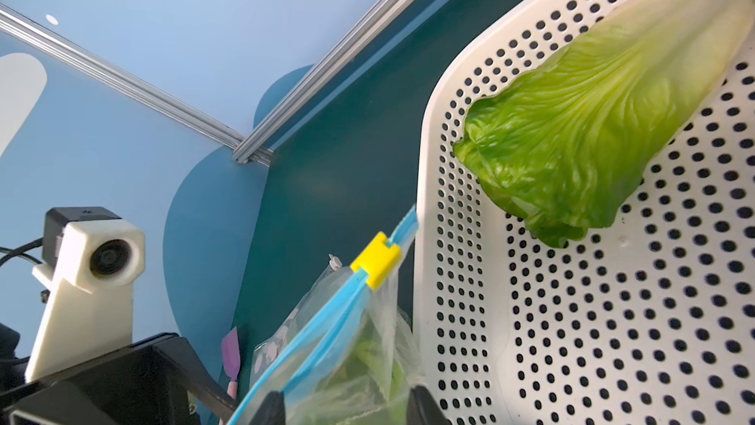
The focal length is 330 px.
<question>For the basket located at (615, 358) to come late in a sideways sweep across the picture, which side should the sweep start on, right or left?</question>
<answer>left</answer>
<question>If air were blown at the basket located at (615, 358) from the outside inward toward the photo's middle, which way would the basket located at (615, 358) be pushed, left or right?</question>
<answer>left</answer>
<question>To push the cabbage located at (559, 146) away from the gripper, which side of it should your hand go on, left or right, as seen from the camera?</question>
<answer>left</answer>
